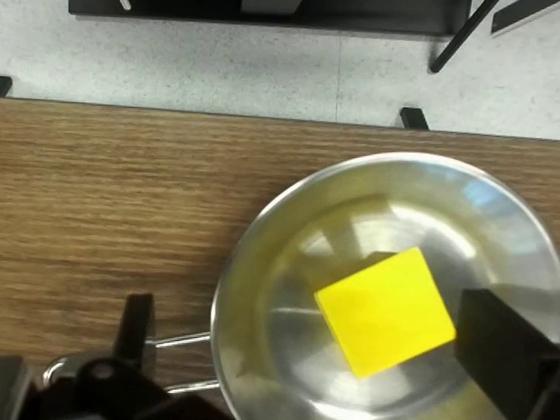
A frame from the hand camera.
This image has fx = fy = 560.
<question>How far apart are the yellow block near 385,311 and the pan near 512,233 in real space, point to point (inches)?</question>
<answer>A string stretched from the yellow block near 385,311 to the pan near 512,233 would measure 2.4 in.</answer>
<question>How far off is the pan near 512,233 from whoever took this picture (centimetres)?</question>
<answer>The pan near 512,233 appears at a camera distance of 22.0 cm.</answer>
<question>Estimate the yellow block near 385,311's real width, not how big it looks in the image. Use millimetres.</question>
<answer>The real-world width of the yellow block near 385,311 is close to 42 mm.</answer>
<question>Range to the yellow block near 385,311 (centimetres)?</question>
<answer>The distance from the camera to the yellow block near 385,311 is 21.1 cm.</answer>
